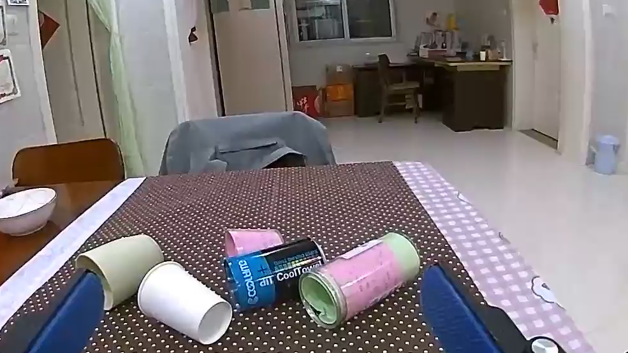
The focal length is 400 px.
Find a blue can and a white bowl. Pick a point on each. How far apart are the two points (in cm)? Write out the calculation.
Blue can: at (266, 277), depth: about 41.9 cm
White bowl: at (29, 220), depth: about 66.6 cm
Difference in the image plane: about 45.9 cm
Depth difference = 66.6 - 41.9 = 24.7 cm
Distance = sqrt(difference in the image plane^2 + depth difference^2) = sqrt(45.9^2 + 24.7^2) = 52.1 cm
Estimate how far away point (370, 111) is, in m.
4.708
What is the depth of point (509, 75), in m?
3.459
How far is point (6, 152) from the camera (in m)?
1.303
